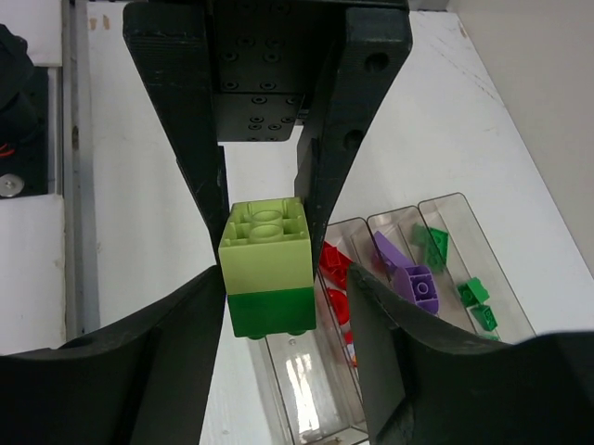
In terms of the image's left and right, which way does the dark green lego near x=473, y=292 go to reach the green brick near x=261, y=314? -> Left.
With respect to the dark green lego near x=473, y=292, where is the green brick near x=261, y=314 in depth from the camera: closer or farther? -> Closer.
